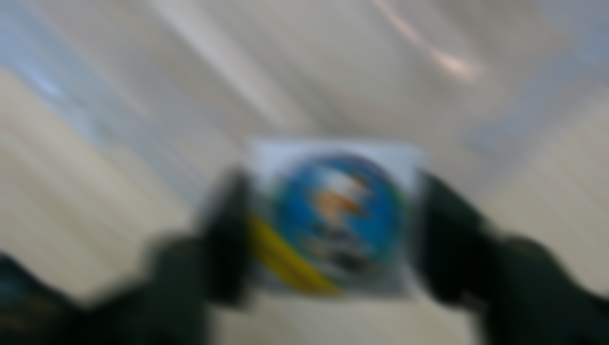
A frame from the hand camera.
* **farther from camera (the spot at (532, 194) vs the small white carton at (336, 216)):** the spot at (532, 194)
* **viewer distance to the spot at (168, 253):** 6.7 cm
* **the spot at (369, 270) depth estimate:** 8.8 cm
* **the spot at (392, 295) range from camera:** 8.9 cm
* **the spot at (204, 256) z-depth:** 6.6 cm
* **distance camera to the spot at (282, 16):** 19.6 cm
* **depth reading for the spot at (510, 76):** 20.3 cm
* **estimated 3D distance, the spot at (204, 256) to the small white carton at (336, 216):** 3.6 cm
